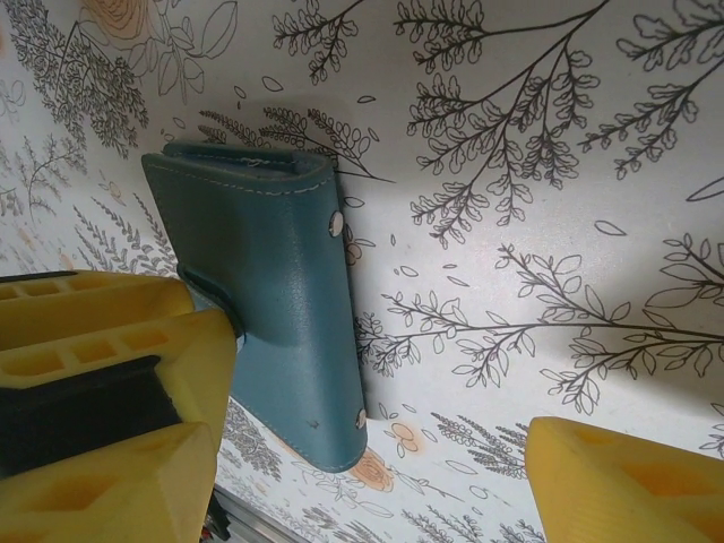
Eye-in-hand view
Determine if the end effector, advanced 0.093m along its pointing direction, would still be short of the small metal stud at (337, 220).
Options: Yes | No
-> No
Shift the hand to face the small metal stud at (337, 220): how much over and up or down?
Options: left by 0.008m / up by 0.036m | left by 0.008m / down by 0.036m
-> left by 0.008m / up by 0.036m
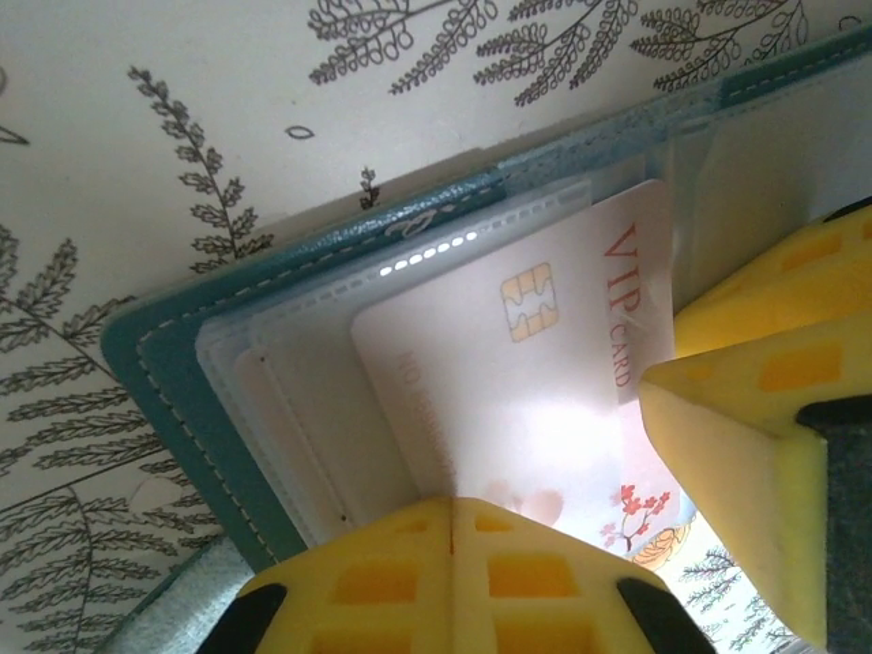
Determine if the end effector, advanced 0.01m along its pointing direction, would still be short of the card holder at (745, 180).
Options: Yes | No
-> Yes
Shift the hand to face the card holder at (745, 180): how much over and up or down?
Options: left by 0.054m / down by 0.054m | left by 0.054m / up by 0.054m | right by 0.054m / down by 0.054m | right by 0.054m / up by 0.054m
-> right by 0.054m / up by 0.054m
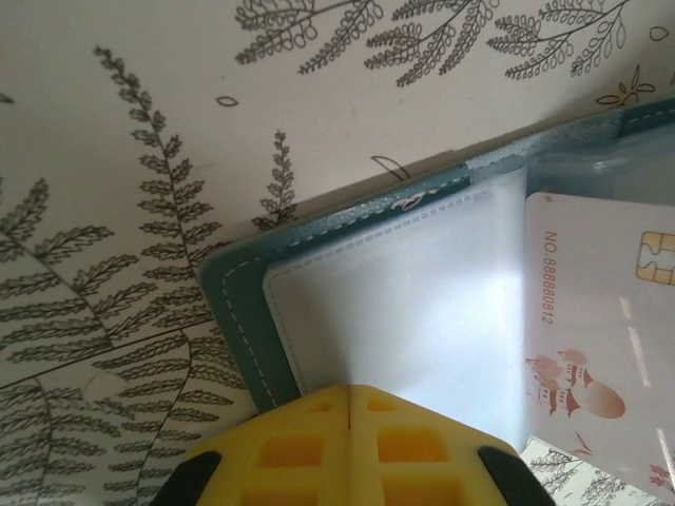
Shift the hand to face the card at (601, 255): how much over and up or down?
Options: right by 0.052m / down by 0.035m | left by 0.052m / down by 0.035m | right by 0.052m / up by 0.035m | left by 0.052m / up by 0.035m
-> right by 0.052m / up by 0.035m
